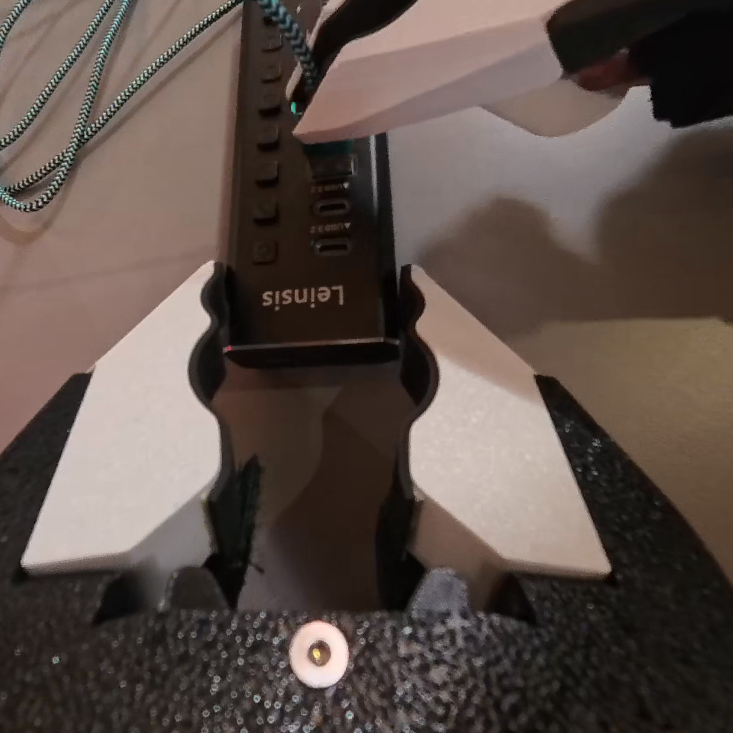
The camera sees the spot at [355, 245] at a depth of 13.5 cm.
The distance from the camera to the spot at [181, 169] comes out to 17.6 cm.
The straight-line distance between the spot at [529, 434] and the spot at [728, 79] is 7.2 cm.
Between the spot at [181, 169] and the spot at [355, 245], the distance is 9.1 cm.
